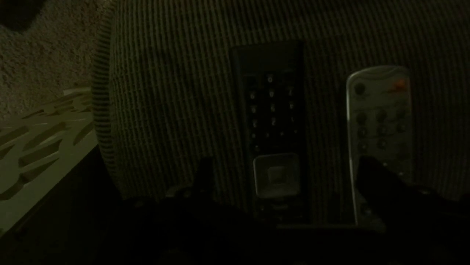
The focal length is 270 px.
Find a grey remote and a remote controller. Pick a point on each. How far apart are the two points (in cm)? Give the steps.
Grey remote: pixel (380, 106), depth ≈ 19.3 cm
Remote controller: pixel (271, 117), depth ≈ 19.0 cm
Gap in the image plane ≈ 7.8 cm
Depth gap = 19.3 − 19.0 = 0.3 cm
Total distance = √(gap in the image plane² + depth gap²) = √(7.8² + 0.3²) = 7.8 cm
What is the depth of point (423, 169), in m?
0.22
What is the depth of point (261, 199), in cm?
20.5
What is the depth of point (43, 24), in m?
0.77
